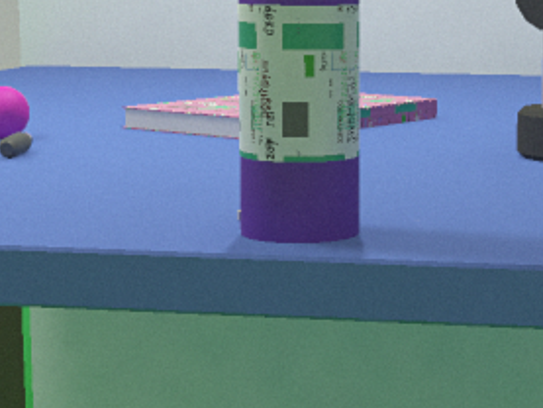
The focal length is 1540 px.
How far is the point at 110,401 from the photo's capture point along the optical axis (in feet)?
6.692

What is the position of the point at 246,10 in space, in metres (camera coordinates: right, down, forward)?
(-0.012, -0.093, 0.752)

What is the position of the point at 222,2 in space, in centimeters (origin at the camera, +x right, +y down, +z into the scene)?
(-6.0, -24.8, 191.9)

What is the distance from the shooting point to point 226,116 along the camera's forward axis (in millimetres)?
1195

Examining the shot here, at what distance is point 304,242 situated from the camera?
2.476ft

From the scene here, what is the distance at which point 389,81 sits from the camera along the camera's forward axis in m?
1.743

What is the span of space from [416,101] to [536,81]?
0.465m

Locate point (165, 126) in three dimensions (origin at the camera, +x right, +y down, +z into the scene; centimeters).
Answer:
(-8.3, -6.2, 124.1)

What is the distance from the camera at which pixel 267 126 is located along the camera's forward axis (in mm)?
750

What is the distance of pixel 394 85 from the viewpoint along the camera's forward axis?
168.9 cm

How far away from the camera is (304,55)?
2.429 ft

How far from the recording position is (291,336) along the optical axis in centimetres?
196.4

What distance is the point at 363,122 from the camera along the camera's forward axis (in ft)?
4.134
